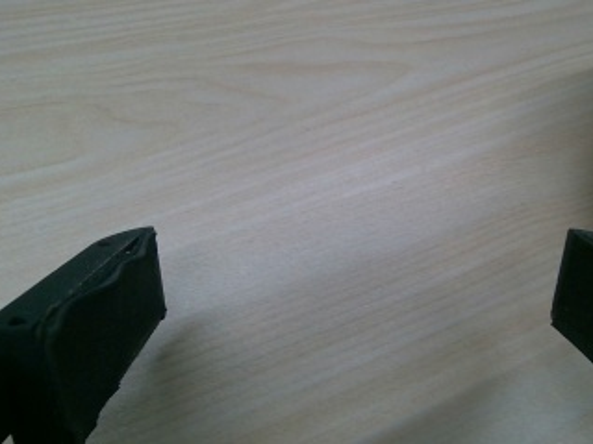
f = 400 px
What is the true 3D distance from the point at (100, 404) to the point at (232, 134)? A rough figure will do. Answer in a sentence.
As the crow flies, the point at (100, 404) to the point at (232, 134) is 0.10 meters.
What is the true 3D distance from the point at (201, 376) to the point at (378, 352)? A rough figure will do. Answer in a sentence.
As the crow flies, the point at (201, 376) to the point at (378, 352) is 0.05 meters.
What is the true 3D distance from the point at (341, 93) to the point at (532, 17)? A rough figure will do. Answer in a sentence.
As the crow flies, the point at (341, 93) to the point at (532, 17) is 0.12 meters.
Compared with the point at (532, 17), is the point at (201, 376) farther from the camera? Yes or no?
no
